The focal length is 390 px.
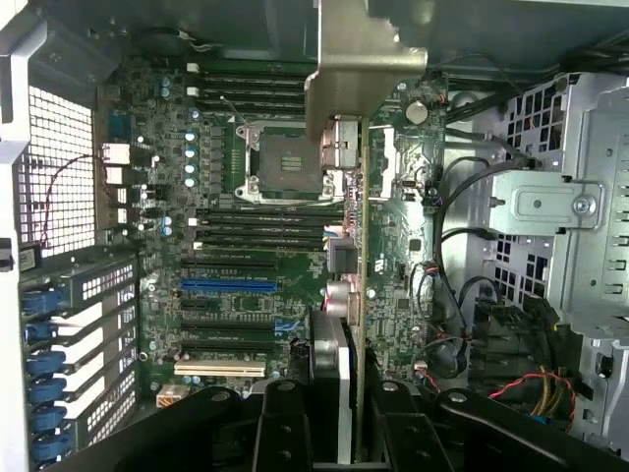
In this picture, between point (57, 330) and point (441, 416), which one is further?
point (57, 330)

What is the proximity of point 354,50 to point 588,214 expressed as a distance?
285mm

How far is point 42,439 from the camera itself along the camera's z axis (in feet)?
0.84

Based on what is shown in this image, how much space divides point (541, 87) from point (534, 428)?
1.044 ft

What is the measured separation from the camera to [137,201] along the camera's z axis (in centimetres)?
35.6

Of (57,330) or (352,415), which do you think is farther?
(57,330)

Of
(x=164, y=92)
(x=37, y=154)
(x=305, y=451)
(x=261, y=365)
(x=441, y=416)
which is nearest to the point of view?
(x=305, y=451)

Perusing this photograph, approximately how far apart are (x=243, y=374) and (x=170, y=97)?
0.866 ft

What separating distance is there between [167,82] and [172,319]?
21.9 cm

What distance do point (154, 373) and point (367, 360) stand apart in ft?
1.05

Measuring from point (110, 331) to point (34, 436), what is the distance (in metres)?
0.09

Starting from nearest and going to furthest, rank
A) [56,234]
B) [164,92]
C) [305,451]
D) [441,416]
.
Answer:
[305,451] < [441,416] < [56,234] < [164,92]

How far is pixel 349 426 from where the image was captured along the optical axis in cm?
11.1

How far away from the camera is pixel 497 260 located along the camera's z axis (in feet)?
1.24

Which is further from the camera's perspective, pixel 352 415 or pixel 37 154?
pixel 37 154

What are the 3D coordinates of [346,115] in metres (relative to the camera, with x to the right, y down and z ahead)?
(0.010, -0.038, 0.116)

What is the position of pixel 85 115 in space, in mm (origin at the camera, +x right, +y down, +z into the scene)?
(-181, -100, 305)

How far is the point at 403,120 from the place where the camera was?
1.162 feet

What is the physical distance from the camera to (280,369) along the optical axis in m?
0.38

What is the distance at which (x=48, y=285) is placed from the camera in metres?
0.25

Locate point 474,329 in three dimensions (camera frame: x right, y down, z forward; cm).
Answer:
(14.0, 7.8, 33.5)

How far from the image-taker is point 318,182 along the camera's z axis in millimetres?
357

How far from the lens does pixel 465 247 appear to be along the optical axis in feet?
1.26
